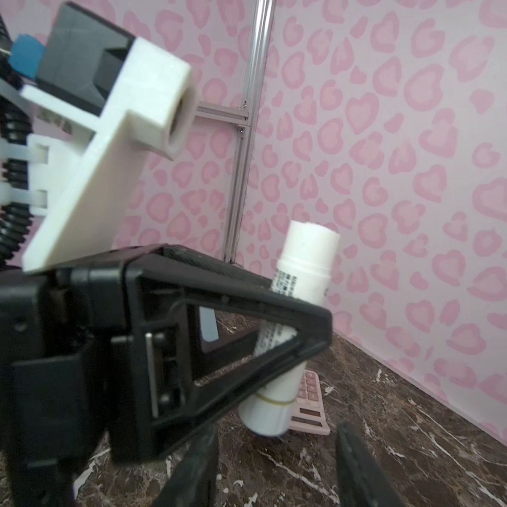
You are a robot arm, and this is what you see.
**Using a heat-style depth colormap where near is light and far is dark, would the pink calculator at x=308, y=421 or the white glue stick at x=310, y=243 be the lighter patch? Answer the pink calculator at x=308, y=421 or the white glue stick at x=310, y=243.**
the white glue stick

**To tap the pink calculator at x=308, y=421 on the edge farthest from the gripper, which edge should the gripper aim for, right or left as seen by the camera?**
right

